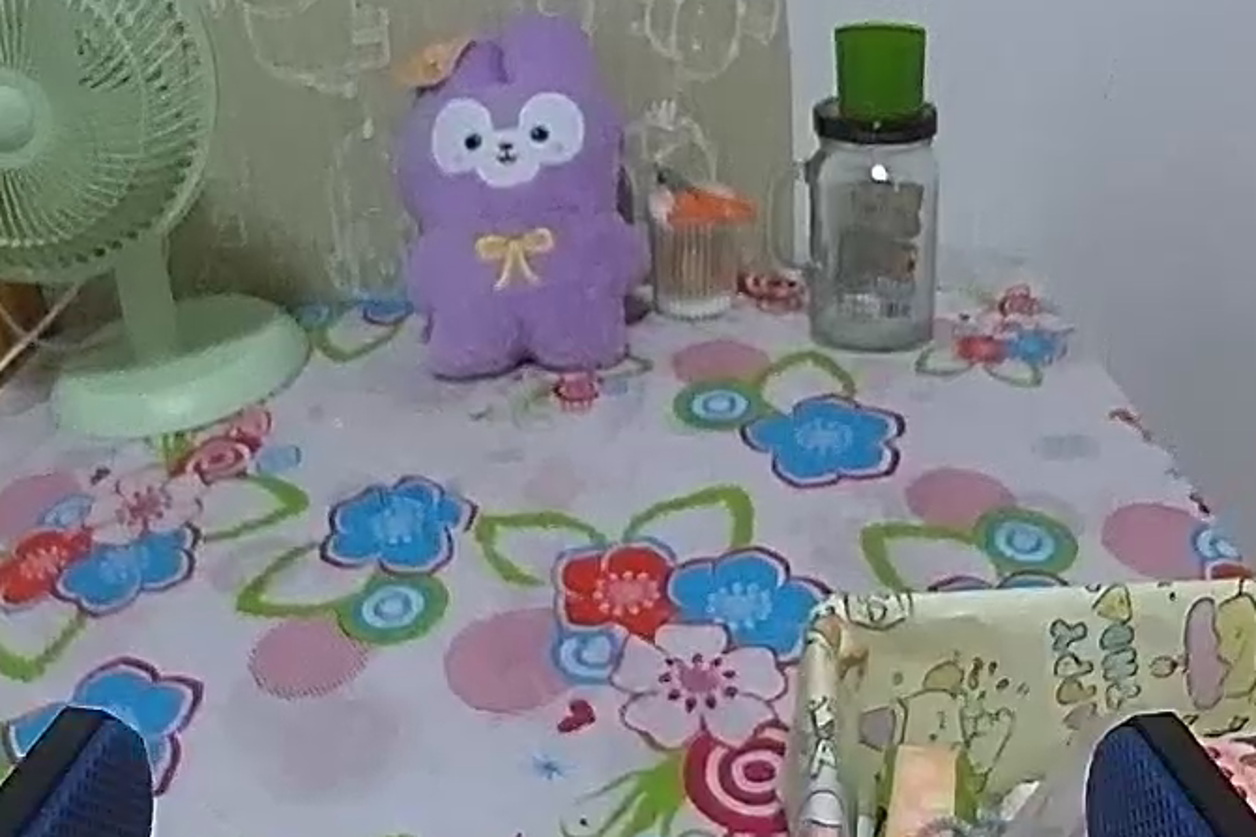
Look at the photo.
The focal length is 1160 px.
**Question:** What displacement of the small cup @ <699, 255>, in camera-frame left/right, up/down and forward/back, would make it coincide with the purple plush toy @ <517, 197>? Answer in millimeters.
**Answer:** 109 mm left / 28 mm up / 54 mm back

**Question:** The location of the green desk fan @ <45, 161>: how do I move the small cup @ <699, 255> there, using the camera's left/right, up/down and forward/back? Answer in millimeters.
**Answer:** 342 mm left / 32 mm up / 186 mm back

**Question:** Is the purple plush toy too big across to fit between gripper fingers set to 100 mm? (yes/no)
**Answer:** yes

